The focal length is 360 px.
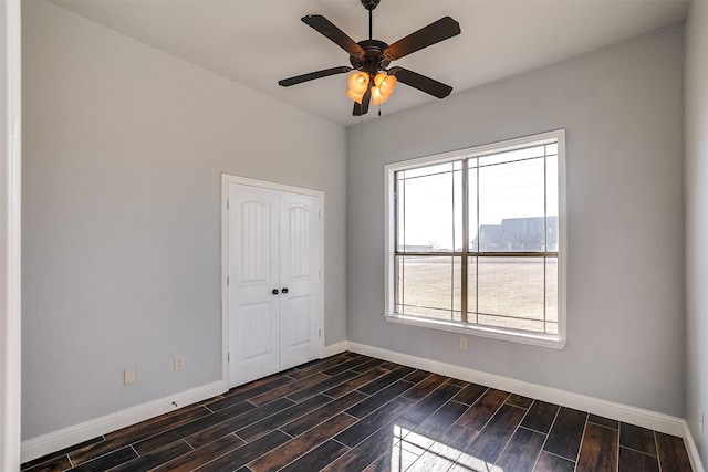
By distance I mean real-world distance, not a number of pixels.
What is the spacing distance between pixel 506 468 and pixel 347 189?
347 centimetres

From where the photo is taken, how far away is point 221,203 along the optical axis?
3498mm

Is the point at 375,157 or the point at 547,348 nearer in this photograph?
the point at 547,348

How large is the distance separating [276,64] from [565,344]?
140 inches

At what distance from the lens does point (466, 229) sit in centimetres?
391

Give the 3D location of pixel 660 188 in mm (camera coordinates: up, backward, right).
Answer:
(360, -2750, 2325)

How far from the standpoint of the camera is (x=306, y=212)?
4352 mm

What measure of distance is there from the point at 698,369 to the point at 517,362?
4.46 feet

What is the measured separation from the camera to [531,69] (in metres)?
3.34

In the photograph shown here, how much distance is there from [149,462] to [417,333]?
2752mm

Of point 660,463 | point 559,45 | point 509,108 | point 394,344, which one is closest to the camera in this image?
point 660,463

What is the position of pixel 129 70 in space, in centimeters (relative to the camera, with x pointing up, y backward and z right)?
(133, -290, -179)

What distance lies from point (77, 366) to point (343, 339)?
2906mm

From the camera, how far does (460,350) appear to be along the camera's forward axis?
3803 millimetres

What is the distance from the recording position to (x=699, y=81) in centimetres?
222

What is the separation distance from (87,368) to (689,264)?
4332mm

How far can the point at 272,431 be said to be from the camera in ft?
9.05

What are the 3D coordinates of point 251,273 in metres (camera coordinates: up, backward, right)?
(-0.39, -3.75, -1.06)

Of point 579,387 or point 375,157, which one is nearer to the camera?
point 579,387

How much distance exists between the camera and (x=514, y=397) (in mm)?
3350

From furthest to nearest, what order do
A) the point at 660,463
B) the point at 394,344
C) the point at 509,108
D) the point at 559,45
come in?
the point at 394,344, the point at 509,108, the point at 559,45, the point at 660,463

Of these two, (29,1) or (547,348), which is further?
(547,348)

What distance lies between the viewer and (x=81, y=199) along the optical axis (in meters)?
2.63
